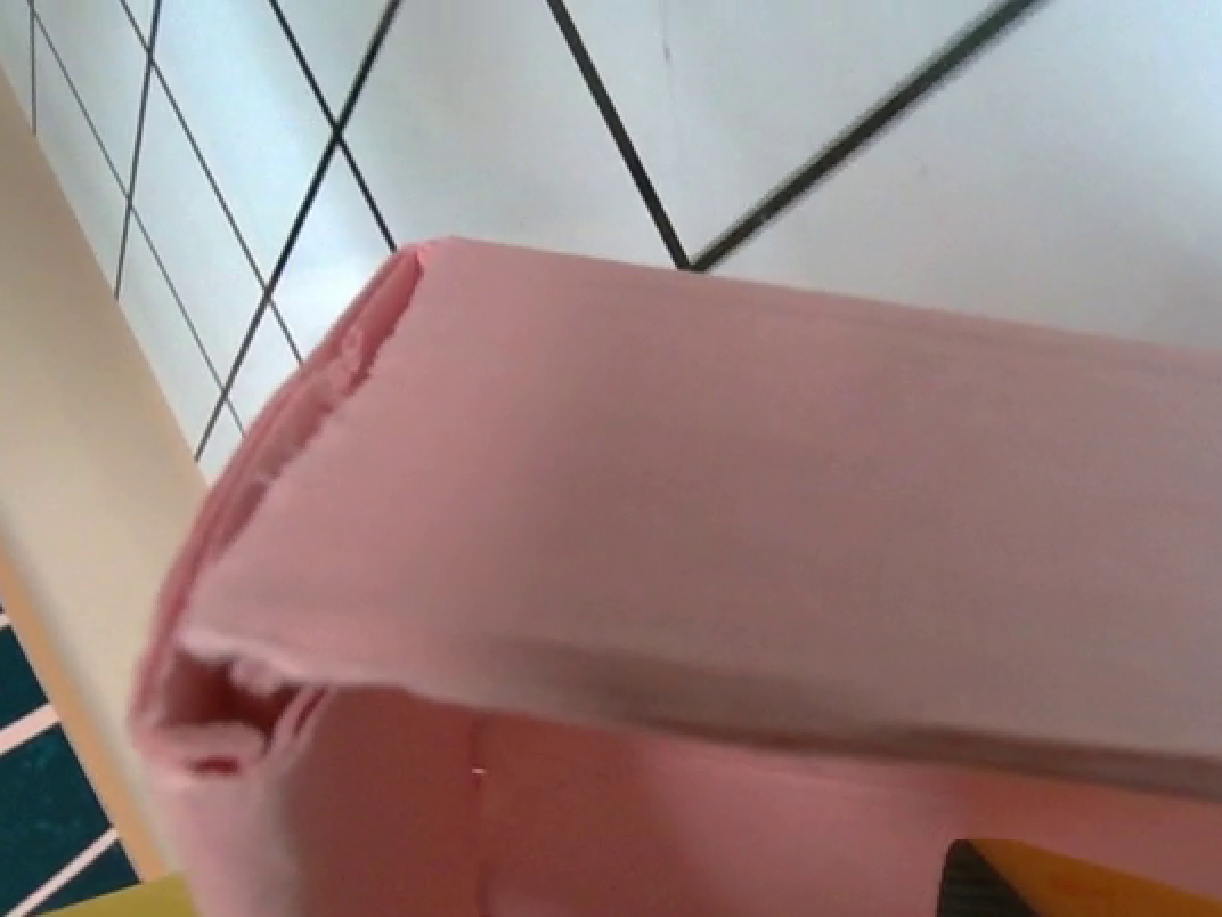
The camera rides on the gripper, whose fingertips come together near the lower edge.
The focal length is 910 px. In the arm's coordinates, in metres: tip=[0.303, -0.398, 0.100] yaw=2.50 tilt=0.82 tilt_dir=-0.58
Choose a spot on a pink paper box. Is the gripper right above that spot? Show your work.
Pink paper box: at (621, 614)
Spot straight below the gripper: (1053, 578)
Gap right in the image: about 0.010 m (measured in the arm's xy plane; from this camera angle, the point appears left of the landing spot)
Gap up in the image: about 0.044 m (measured in the arm's xy plane; from this camera angle, the point appears below the landing spot)
Image right, in the arm's axes = (cos(yaw), sin(yaw)) = (cos(2.50), sin(2.50)) = (-0.801, 0.598)
Image up, in the arm's axes = (-sin(yaw), cos(yaw)) = (-0.598, -0.801)
Move = gap right * image right + gap up * image up = 0.010 * (-0.801, 0.598) + 0.044 * (-0.598, -0.801) = (-0.034, -0.029) m
New position = tip + move = (0.303, -0.398) + (-0.034, -0.029) = (0.269, -0.427) m
Distance to move = sqrt((-0.034)^2 + (-0.029)^2) = 0.045 m
Lined up (within 0.02 m)? 0.045 >= 0.02, so no
